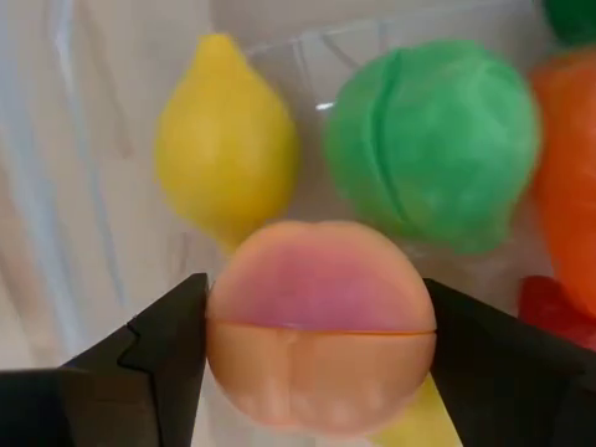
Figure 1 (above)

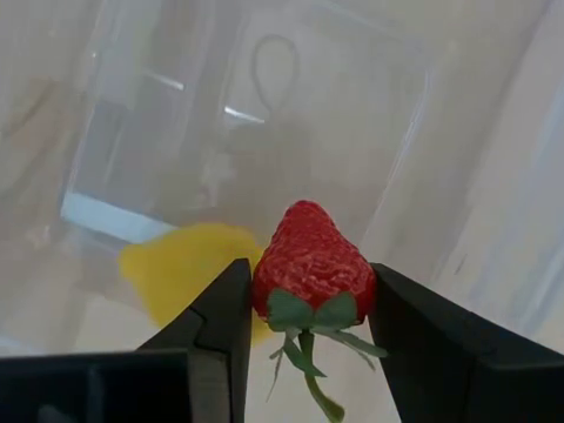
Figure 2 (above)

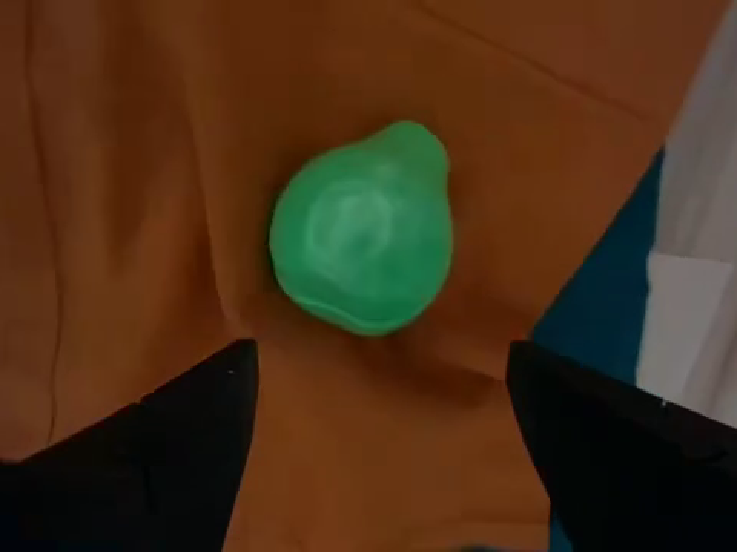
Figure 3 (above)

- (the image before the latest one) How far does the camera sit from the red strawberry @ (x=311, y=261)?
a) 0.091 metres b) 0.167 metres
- a
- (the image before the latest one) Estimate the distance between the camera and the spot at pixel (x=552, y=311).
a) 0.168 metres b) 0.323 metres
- a
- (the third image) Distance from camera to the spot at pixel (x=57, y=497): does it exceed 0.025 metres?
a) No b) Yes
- b
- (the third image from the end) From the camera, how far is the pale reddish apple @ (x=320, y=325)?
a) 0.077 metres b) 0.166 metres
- a
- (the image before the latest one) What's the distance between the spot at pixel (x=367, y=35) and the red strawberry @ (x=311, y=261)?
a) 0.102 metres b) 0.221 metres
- a
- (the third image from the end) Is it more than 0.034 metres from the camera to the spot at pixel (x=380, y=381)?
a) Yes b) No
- a
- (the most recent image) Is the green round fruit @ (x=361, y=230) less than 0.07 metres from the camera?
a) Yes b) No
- b
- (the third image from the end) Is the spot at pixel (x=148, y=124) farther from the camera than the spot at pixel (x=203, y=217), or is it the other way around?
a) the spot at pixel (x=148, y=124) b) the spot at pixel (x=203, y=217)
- a
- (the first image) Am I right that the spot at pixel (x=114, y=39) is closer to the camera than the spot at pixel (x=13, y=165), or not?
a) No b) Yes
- b
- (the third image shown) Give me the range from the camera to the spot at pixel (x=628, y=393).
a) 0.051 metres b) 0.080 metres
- b
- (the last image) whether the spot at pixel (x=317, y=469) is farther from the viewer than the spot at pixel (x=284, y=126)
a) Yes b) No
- a
